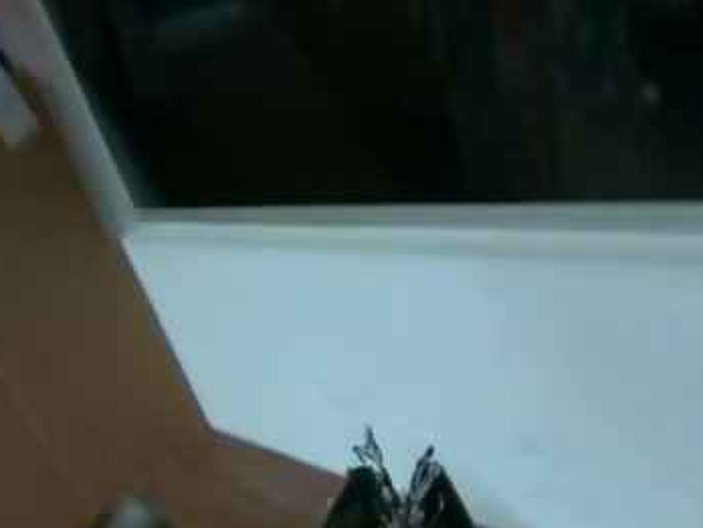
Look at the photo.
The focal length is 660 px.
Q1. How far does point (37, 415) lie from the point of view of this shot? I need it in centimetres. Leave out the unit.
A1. 91.2

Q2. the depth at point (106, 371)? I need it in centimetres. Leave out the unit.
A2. 97.7

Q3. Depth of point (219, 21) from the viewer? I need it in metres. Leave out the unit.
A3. 1.065

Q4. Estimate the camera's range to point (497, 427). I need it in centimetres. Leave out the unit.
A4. 63.8

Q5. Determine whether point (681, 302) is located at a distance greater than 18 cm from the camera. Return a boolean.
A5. true

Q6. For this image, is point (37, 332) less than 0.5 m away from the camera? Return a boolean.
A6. false

